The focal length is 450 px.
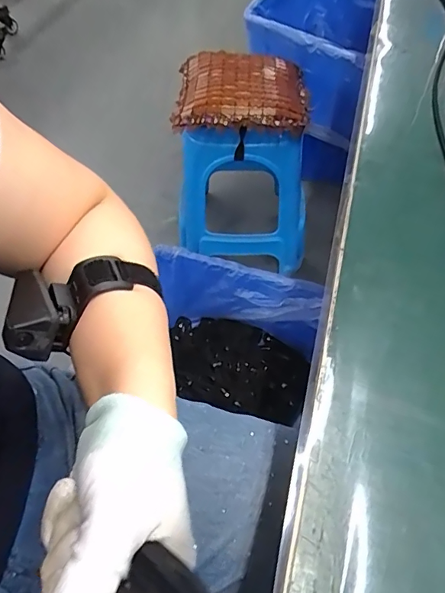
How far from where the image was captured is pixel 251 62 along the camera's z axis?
3.324 feet

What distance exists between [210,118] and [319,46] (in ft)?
1.08

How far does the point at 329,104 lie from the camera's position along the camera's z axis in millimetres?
1147

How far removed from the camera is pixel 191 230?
1217 mm

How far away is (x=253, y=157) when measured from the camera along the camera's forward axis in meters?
1.02

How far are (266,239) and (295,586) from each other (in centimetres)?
100.1

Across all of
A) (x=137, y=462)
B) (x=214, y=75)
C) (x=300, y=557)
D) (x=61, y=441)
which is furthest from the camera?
(x=214, y=75)

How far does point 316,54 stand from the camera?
1066 millimetres

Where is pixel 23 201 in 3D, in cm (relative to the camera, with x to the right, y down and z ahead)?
(-12.3, -5.8, 27.9)

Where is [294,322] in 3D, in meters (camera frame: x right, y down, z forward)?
(0.165, 0.060, 1.040)

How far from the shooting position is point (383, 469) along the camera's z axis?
0.922 feet

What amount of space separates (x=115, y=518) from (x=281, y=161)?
0.96 metres

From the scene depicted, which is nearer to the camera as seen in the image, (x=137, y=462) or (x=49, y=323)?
(x=137, y=462)

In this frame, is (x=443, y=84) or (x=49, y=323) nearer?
(x=49, y=323)

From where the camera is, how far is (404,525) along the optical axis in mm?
263

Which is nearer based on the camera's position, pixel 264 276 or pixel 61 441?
pixel 61 441

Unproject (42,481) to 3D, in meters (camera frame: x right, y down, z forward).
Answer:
(-0.148, 0.152, 0.369)

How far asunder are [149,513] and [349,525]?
0.13 m

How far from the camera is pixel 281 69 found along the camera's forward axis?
1.01 meters

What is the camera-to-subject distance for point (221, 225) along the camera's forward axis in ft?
4.86

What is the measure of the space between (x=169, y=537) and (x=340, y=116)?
3.773ft

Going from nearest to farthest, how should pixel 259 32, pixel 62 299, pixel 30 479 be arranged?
pixel 62 299 → pixel 30 479 → pixel 259 32

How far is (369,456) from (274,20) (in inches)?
42.07
